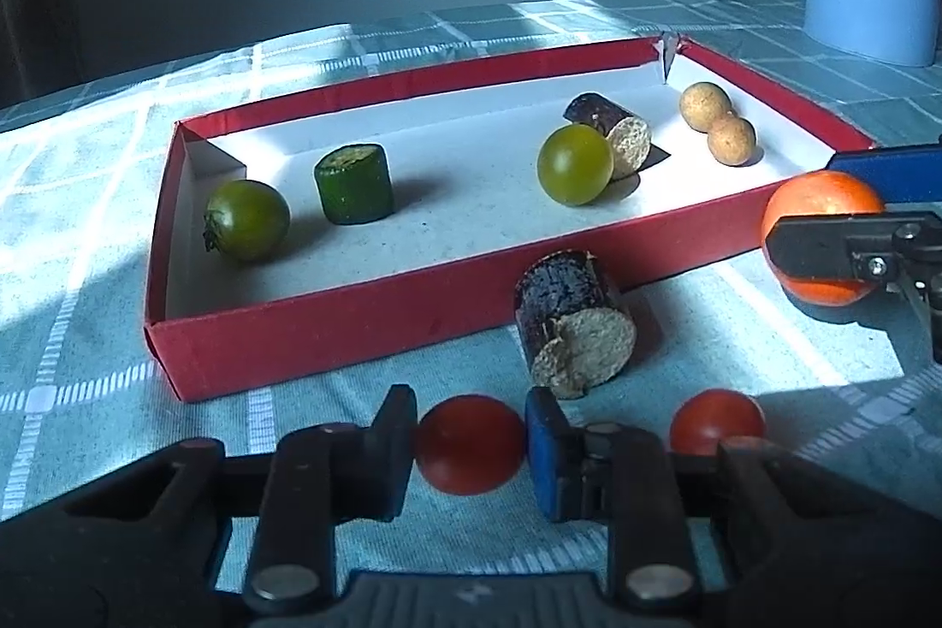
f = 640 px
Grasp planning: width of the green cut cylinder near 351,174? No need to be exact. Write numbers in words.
three centimetres

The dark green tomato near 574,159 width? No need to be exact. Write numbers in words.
three centimetres

